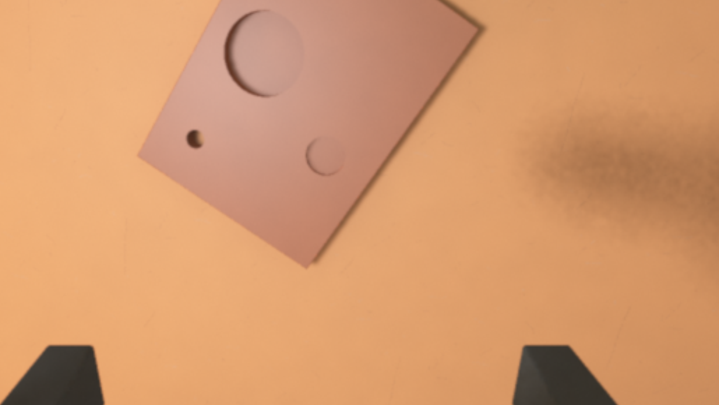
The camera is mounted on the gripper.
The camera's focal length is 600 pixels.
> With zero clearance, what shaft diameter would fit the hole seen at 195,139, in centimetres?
1.2
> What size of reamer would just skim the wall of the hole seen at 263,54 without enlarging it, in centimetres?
5.0
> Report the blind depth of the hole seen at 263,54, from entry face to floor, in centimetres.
1.1
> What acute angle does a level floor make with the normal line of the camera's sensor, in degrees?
75
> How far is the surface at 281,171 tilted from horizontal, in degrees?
0
